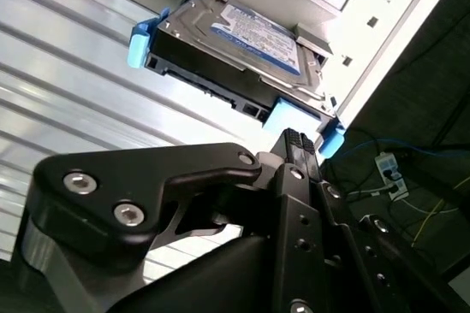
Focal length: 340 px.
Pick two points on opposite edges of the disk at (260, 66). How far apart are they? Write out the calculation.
Real size ≈ 9.5 cm
Edge pixels: (164, 22), (327, 98)
Apparent size = √((327 − 164)² + (98 − 22)²) = 180 px
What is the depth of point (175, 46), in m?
0.163
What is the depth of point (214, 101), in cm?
34.4
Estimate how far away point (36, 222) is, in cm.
7.0
